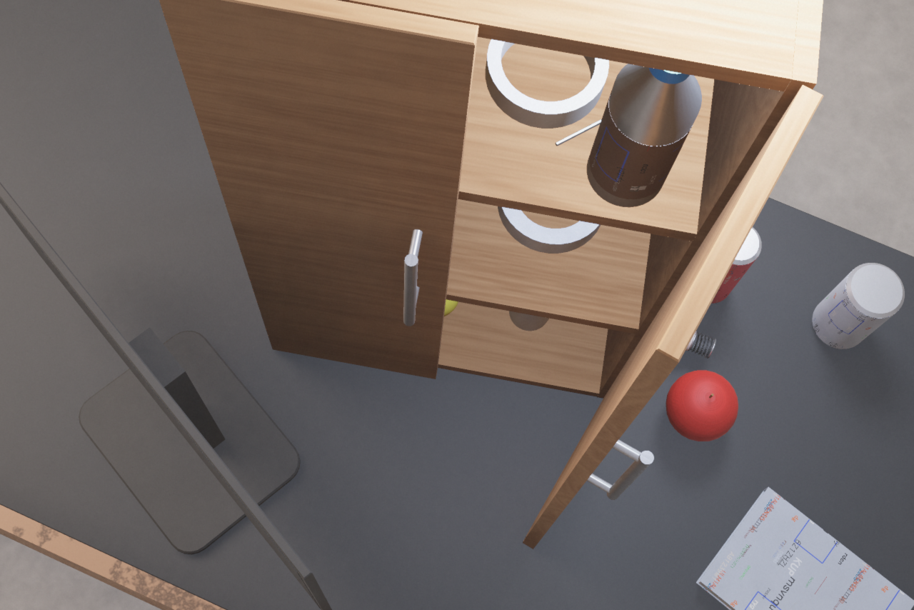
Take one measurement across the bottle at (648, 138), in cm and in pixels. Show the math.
Real span ≈ 6.0 cm
Opposite edges: (600, 121), (680, 149)
Span in the image = sqrt((680 - 600)^2 + (149 - 121)^2) = 85 px
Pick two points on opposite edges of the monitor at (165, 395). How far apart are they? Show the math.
Real span ≈ 16.8 cm
Opposite edges: (99, 450), (217, 353)
Span in the image = sqrt((217 - 99)^2 + (450 - 353)^2) = 153 px
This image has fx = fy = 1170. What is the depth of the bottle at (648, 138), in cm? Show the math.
Depth = focal length * real span / span in the image = 1170 * 6.0 / 85 = 82.6 cm
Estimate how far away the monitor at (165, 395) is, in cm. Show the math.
Depth = focal length * real span / span in the image = 1170 * 16.8 / 153 = 128.5 cm
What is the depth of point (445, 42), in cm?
70.0
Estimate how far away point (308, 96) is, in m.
0.790
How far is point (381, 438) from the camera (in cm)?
134.4
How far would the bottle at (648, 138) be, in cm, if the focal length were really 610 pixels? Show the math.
Depth = focal length * real span / span in the image = 610 * 6.0 / 85 = 43.1 cm
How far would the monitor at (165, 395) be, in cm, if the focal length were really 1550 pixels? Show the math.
Depth = focal length * real span / span in the image = 1550 * 16.8 / 153 = 170.2 cm
